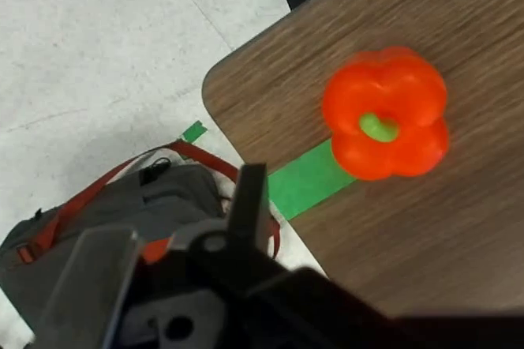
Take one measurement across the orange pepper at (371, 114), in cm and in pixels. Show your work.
True size ≈ 4.4 cm
Edge pixels: (323, 119), (445, 107)
Apparent size = √((445 − 323)² + (119 − 107)²) = 123 px
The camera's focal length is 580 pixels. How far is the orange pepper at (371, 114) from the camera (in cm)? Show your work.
Depth = focal length × true size / apparent size = 580 × 4.4 / 123 = 20.7 cm
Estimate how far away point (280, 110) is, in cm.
27.0
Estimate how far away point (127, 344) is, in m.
0.097
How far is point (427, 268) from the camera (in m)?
0.286
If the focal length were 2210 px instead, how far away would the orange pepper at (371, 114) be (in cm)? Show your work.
Depth = focal length × true size / apparent size = 2210 × 4.4 / 123 = 79.1 cm
